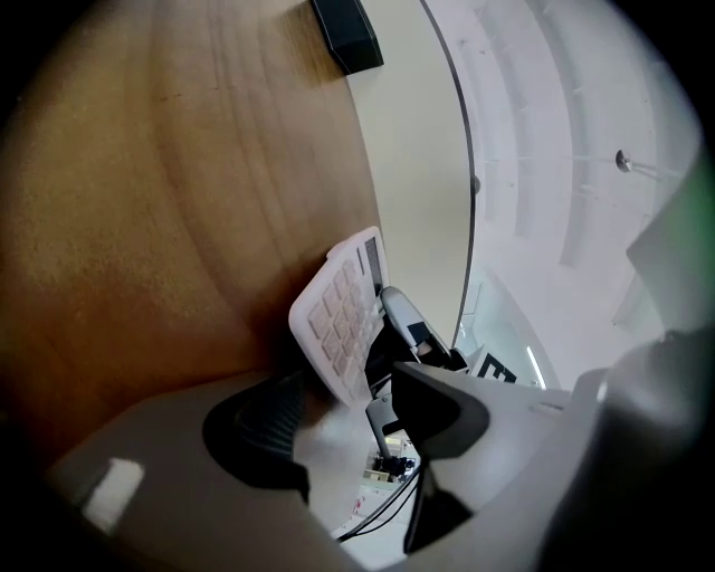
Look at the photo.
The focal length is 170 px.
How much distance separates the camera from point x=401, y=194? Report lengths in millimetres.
Somewhere near 404 millimeters.

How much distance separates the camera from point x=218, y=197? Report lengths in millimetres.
Somewhere near 59 millimeters.

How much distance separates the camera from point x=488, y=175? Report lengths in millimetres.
Somewhere near 2945 millimeters.

